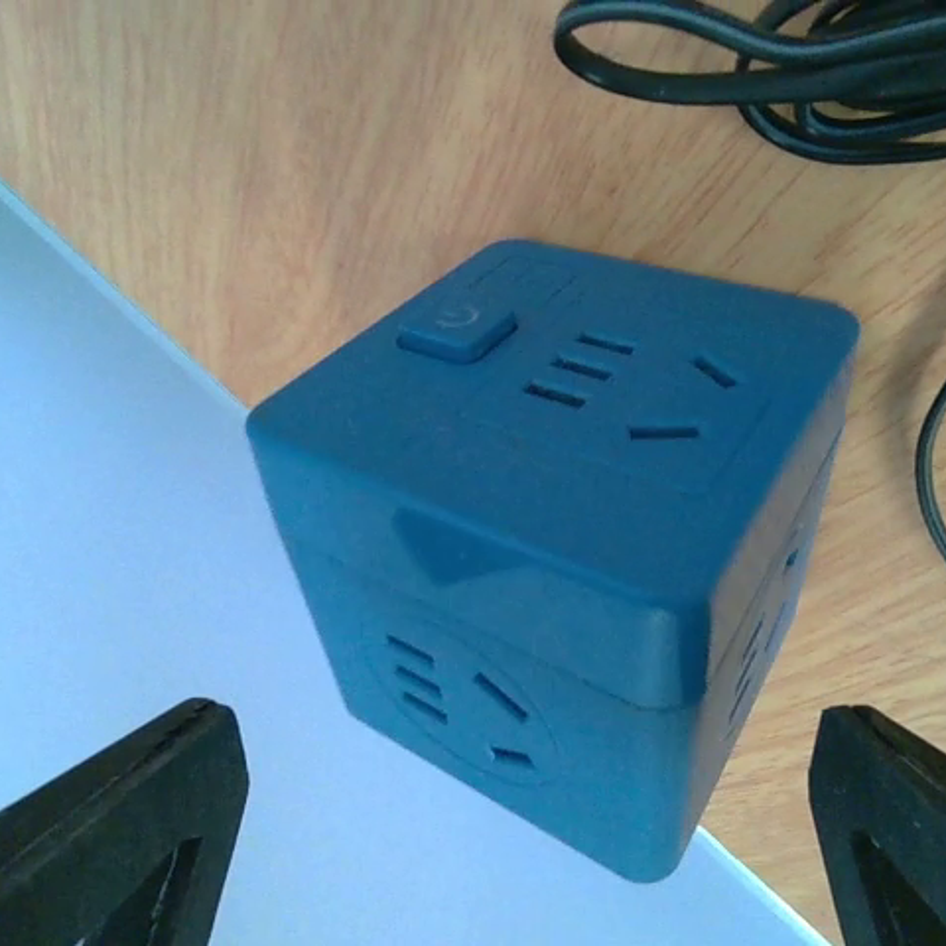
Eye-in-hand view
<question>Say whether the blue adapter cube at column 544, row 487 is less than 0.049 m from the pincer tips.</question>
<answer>Yes</answer>
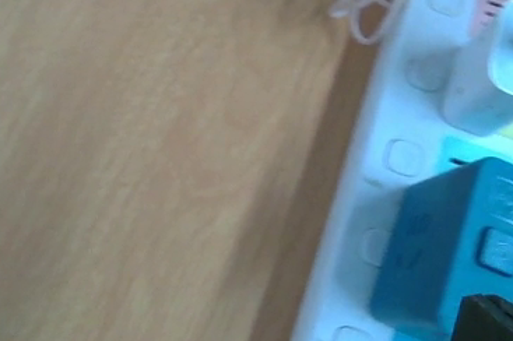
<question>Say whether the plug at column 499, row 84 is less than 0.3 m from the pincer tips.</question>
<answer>Yes</answer>
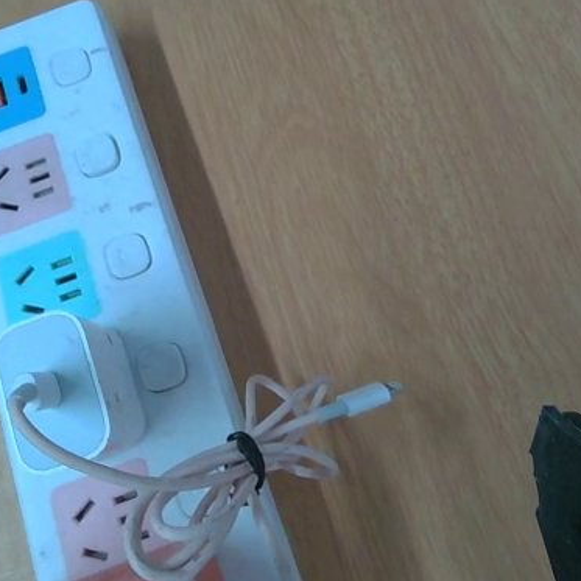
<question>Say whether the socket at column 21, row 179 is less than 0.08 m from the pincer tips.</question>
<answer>No</answer>
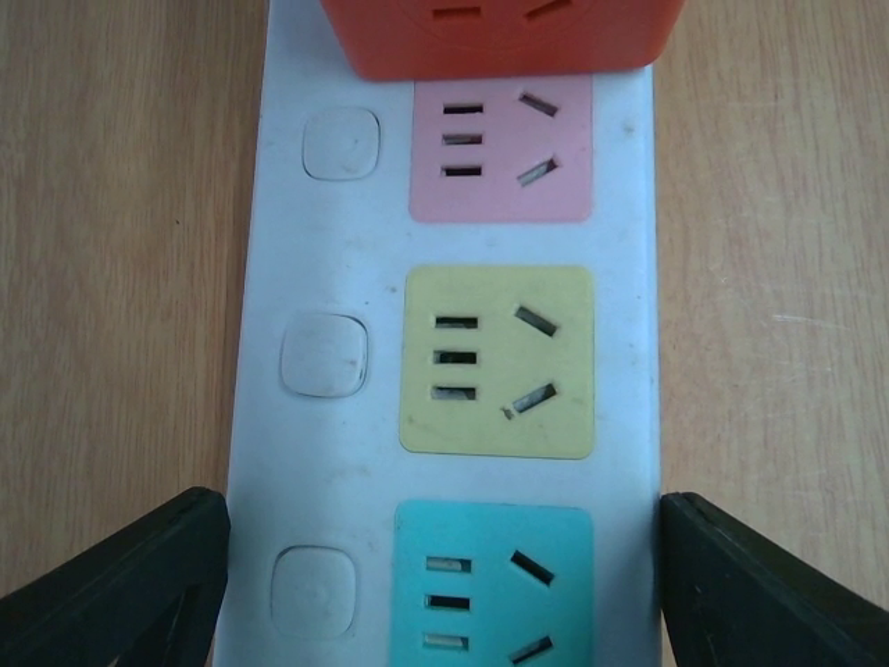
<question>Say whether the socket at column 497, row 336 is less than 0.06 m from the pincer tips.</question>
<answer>Yes</answer>
